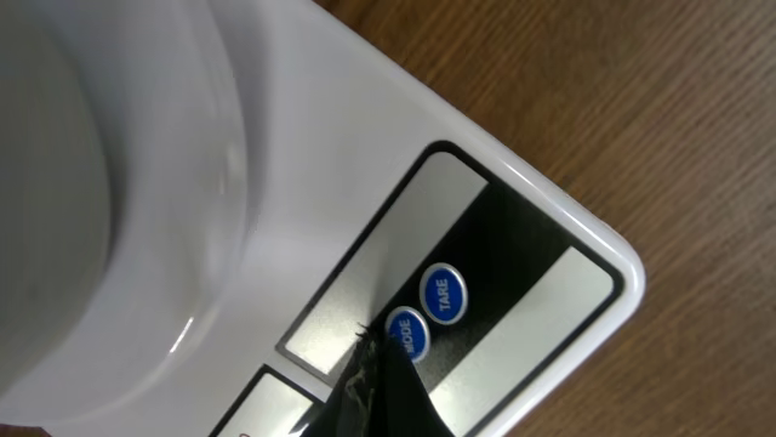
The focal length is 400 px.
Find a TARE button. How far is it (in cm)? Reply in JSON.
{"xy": [441, 293], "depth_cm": 9.3}
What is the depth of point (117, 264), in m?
0.085
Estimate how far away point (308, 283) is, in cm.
9.7
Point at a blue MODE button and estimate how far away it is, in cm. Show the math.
Pixel: (406, 331)
Opposite edges: (394, 310), (428, 352)
Size in the image = √((428 − 394)² + (352 − 310)²) = 54 px
Actual size ≈ 1.4 cm
Depth = focal length × actual size ÷ size in the image = 400 × 1.4 ÷ 54 = 10.4 cm
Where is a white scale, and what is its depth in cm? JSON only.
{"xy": [508, 194], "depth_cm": 8.6}
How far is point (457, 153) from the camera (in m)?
0.085
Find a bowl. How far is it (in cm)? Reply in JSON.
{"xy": [109, 182], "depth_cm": 8.1}
